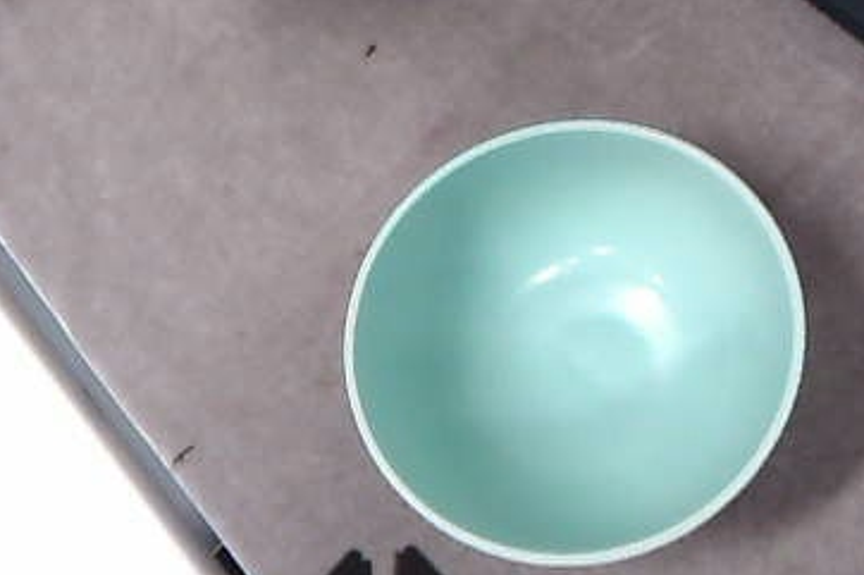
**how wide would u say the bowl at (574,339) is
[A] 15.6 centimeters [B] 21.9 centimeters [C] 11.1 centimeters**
[C]

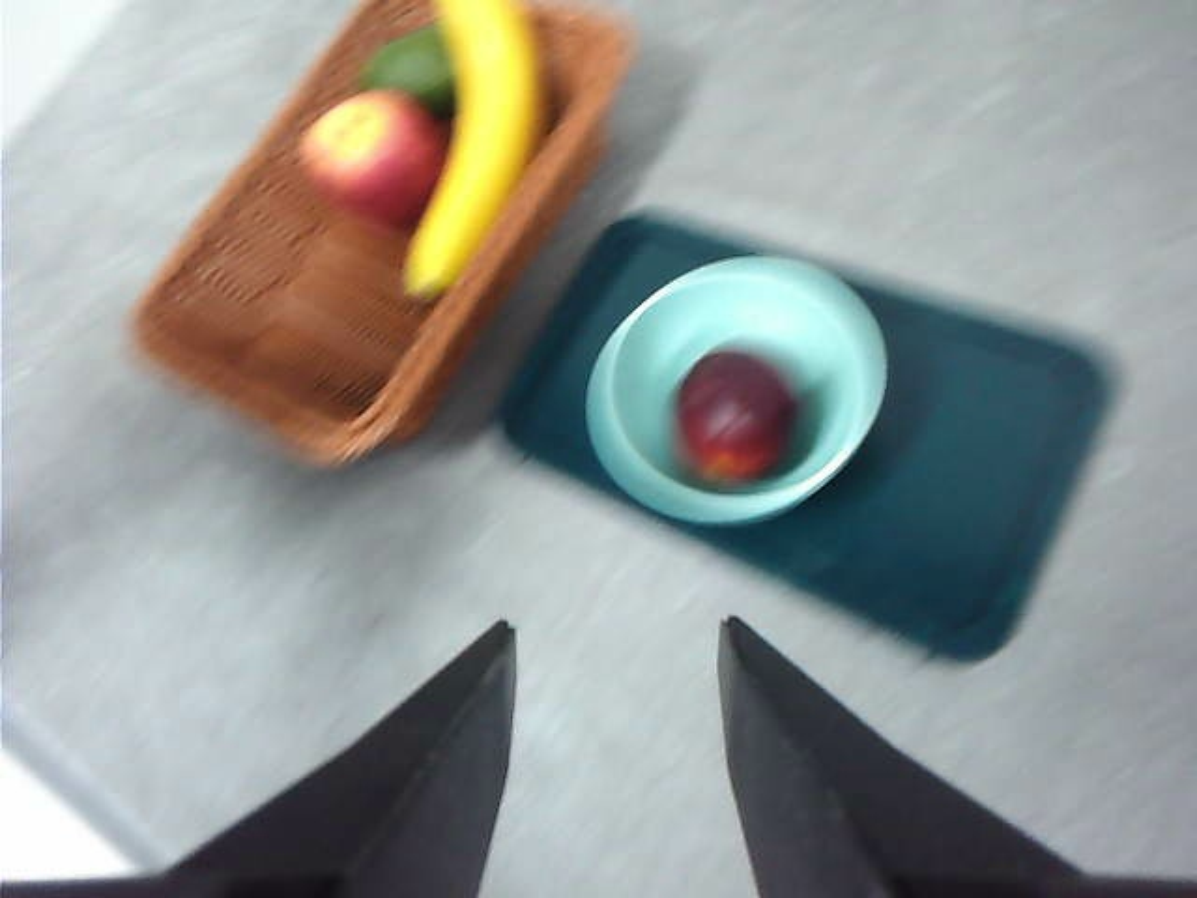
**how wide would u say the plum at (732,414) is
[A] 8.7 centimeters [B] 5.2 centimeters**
[B]

